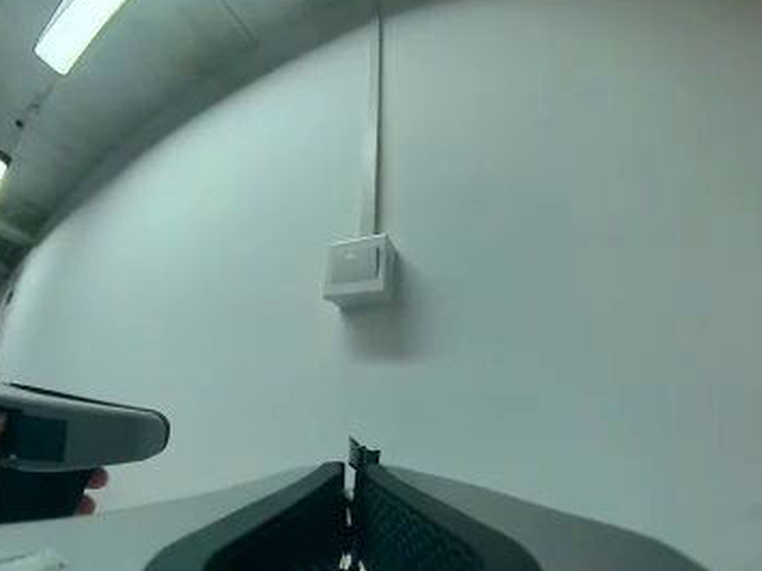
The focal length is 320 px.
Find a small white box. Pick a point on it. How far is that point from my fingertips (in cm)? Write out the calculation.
Where the fingertips would meet: at (340, 460), depth ≈ 10.7 cm
Small white box: at (358, 266), depth ≈ 40.8 cm
Ahead = object depth − fingertip depth = 40.8 − 10.7 = 30.1 cm
Right of the fingertips ≈ 0.5 cm
Down from the fingertips ≈ -10.6 cm
Distance = √(ahead² + right² + down²) = √(30.1² + 0.5² + (-10.6)²) = 31.9 cm
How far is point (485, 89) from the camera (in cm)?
47.5
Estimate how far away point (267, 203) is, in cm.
61.1
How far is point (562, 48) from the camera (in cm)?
43.7
